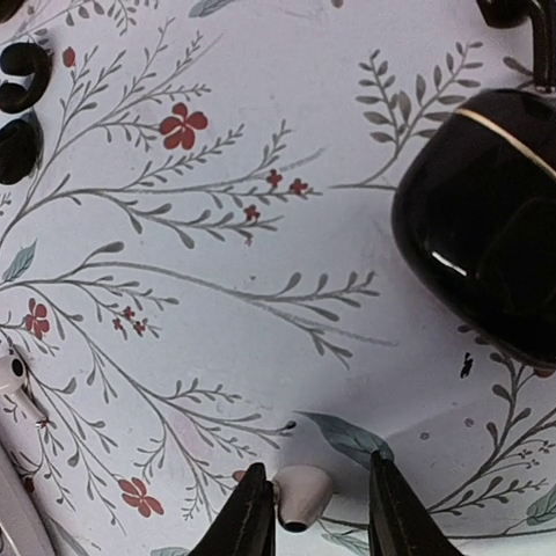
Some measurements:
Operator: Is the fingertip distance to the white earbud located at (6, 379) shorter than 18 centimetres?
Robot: Yes
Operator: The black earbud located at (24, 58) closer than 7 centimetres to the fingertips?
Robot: No
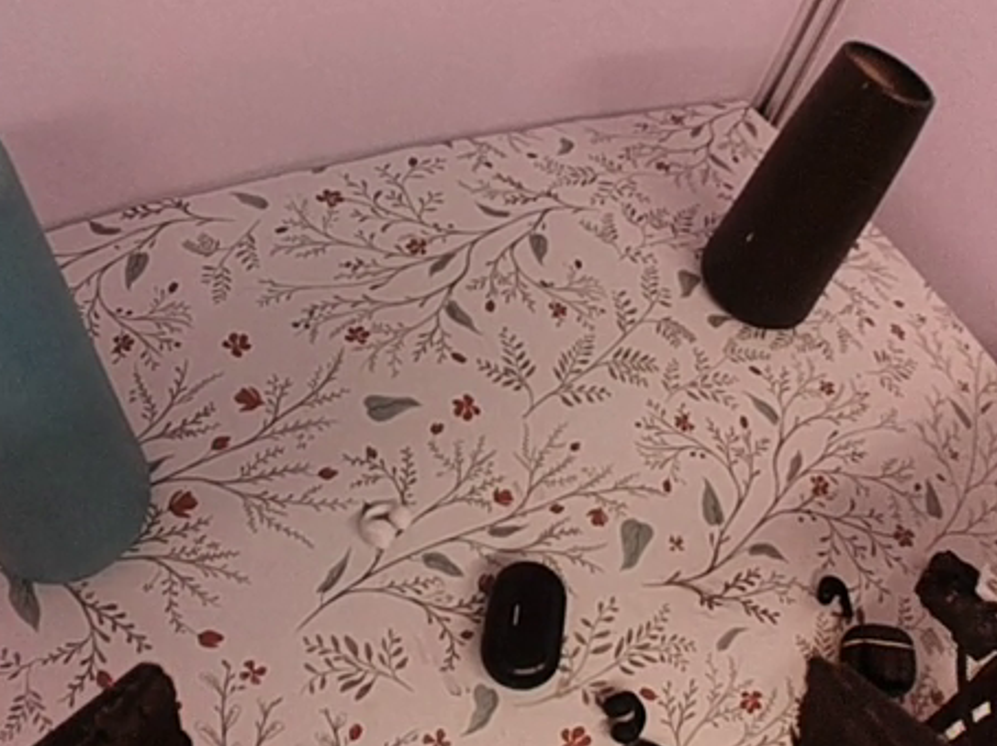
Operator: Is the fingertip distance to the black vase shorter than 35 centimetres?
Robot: No
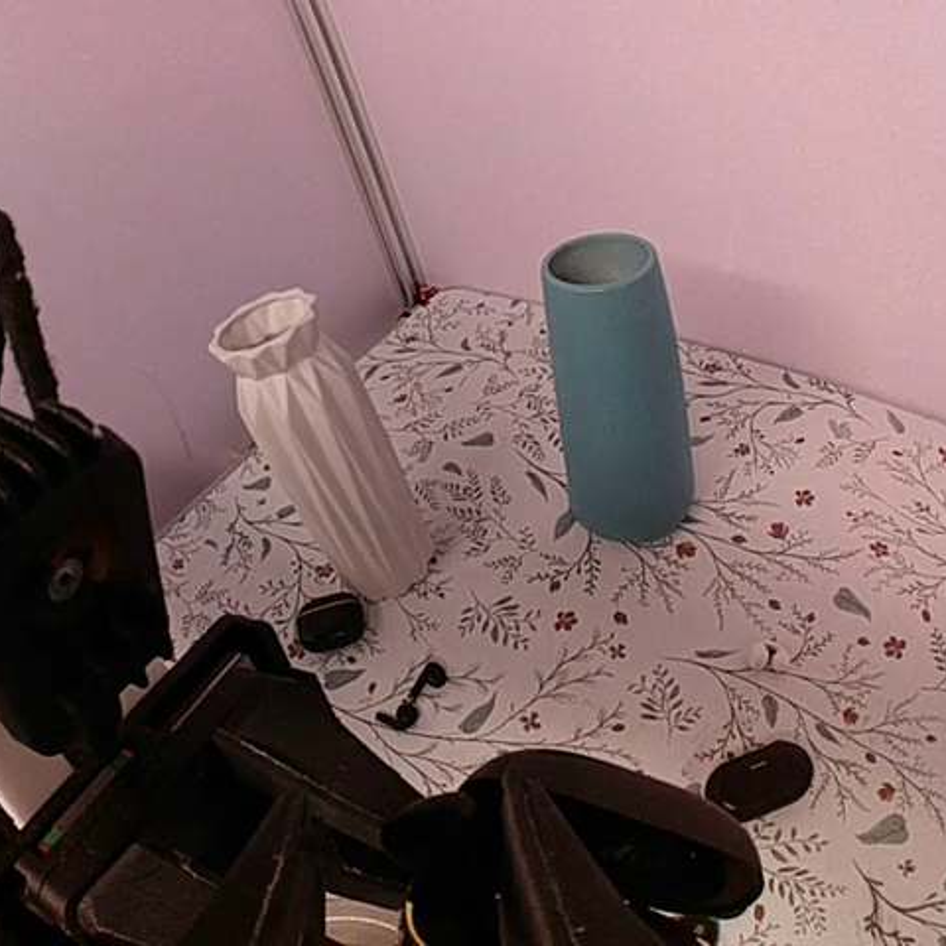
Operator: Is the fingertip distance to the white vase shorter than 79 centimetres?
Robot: Yes
